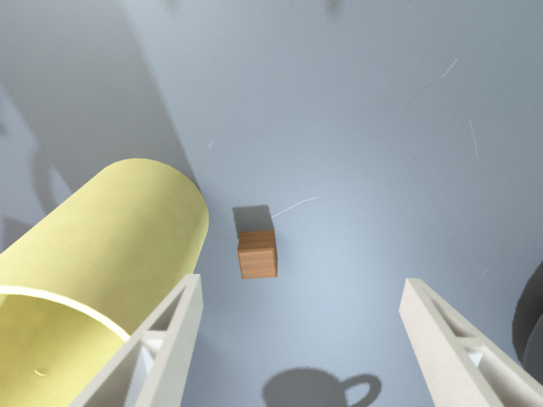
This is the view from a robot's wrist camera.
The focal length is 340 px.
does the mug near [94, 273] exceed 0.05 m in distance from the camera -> Yes
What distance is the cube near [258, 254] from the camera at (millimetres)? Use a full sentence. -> The depth of the cube near [258, 254] is 200 mm.
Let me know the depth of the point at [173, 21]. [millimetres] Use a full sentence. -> Relative to the camera, the point at [173, 21] sits at a depth of 163 mm.
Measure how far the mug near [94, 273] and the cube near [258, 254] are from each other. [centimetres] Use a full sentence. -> The vector from the mug near [94, 273] to the cube near [258, 254] has a length of 10.0 cm.
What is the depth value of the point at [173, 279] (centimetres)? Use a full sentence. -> The range from the camera to the point at [173, 279] is 14.7 cm.
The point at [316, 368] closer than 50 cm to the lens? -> Yes
